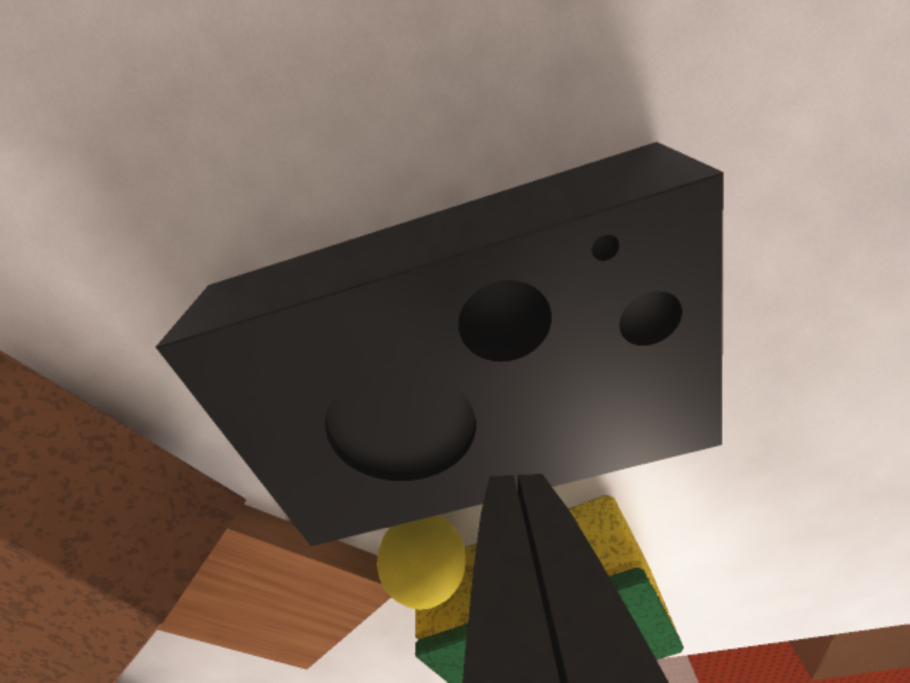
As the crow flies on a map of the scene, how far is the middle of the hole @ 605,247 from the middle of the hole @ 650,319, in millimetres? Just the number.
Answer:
24
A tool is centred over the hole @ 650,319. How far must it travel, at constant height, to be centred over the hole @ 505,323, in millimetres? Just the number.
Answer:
36
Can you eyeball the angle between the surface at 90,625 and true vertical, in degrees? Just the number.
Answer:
78
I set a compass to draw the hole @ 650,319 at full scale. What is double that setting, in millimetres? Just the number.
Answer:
15
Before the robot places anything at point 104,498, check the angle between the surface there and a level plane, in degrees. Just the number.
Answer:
90
